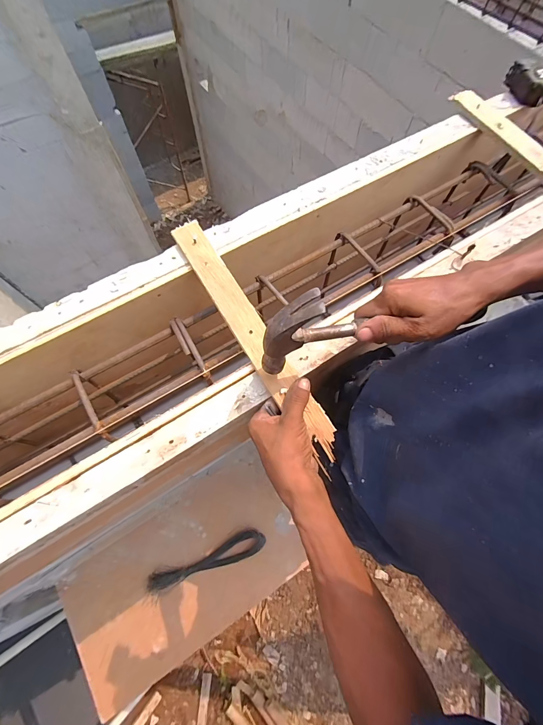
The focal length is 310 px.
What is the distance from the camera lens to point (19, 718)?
157.5cm

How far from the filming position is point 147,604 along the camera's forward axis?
3.607 ft

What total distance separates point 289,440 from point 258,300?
312 millimetres

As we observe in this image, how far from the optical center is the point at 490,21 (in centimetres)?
116.8

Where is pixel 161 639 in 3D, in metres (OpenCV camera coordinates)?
(-0.375, 0.945, 1.058)

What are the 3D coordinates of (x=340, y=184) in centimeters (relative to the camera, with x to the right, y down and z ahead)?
(11.0, -28.4, 49.4)

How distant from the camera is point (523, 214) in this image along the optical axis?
0.476 metres

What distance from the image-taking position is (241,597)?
3.640 feet

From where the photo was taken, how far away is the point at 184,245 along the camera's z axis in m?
0.433

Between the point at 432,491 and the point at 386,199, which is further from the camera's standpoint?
the point at 386,199

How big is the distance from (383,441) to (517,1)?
1.745 meters

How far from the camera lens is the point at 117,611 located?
1081mm

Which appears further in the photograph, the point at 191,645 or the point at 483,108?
the point at 191,645

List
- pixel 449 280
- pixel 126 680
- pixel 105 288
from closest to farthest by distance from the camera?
pixel 449 280, pixel 105 288, pixel 126 680

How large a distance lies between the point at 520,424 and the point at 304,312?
6.69 inches

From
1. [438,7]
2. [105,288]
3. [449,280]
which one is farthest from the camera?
[438,7]

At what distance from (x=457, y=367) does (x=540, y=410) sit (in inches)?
3.34

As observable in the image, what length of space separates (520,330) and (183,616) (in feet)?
4.429

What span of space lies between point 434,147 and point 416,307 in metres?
0.414

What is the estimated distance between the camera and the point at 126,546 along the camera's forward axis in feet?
3.800

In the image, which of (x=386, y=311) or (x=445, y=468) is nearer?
(x=445, y=468)

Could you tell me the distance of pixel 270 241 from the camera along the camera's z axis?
1.587ft

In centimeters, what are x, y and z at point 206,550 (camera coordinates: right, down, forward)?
(-24.4, 70.1, 115.7)
